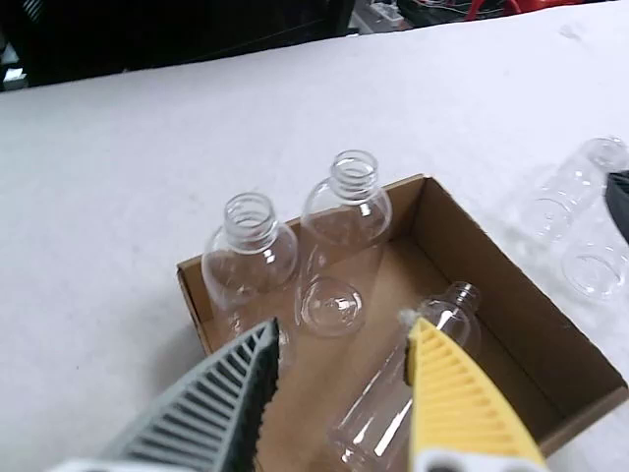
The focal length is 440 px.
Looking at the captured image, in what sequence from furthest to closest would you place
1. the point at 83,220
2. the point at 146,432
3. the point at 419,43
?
the point at 419,43
the point at 83,220
the point at 146,432

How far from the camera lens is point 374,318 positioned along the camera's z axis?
0.920ft

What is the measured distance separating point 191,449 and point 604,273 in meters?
0.317

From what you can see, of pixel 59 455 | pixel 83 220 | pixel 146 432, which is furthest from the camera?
pixel 83 220

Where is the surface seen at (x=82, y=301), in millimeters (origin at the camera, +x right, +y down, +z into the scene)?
(-150, 41, 284)

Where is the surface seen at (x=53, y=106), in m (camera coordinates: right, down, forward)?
(-0.233, -0.116, 0.395)

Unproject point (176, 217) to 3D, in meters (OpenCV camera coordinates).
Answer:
(-0.102, -0.014, 0.324)

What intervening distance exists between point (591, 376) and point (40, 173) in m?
0.394

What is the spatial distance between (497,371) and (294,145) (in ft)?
0.741

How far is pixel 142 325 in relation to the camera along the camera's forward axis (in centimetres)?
27.6

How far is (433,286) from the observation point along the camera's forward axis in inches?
11.69

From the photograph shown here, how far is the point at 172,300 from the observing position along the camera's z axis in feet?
0.945

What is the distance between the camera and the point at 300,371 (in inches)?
10.27

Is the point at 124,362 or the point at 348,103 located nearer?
the point at 124,362

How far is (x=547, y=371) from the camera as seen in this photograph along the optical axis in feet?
0.818

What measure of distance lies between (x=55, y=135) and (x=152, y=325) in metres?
0.208

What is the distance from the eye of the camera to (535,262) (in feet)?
1.037

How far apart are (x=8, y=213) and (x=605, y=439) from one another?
41.5cm

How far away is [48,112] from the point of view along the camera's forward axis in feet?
1.280

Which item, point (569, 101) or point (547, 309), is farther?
point (569, 101)

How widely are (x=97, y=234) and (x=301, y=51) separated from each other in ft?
0.880

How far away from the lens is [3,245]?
0.308 m

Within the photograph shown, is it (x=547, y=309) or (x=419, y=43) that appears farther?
(x=419, y=43)
